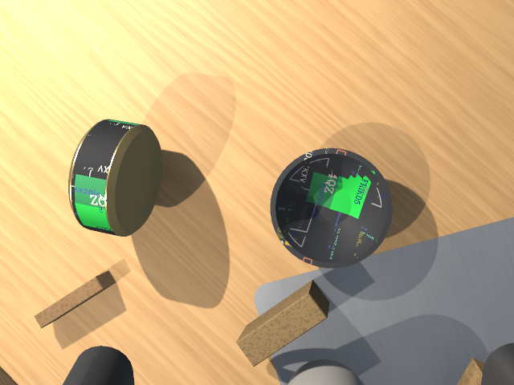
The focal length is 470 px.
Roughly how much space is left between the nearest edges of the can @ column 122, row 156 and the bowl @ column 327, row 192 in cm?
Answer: 10
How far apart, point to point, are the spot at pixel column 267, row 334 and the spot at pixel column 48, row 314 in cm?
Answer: 19
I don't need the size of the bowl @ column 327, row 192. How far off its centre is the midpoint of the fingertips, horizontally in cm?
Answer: 1
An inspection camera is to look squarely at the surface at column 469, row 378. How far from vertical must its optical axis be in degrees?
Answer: 90
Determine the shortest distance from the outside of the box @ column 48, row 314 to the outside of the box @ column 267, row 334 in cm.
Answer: 12
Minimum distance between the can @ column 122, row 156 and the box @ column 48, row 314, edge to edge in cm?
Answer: 5
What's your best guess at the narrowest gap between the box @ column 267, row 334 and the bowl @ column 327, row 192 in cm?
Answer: 2
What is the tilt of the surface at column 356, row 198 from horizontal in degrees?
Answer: 44
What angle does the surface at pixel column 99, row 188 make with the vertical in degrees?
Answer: 85
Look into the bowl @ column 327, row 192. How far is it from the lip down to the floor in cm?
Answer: 3
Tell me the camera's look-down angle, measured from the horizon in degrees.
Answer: 78
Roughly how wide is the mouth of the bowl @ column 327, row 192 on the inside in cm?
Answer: 8
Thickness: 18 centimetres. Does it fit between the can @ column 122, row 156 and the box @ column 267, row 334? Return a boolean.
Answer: false
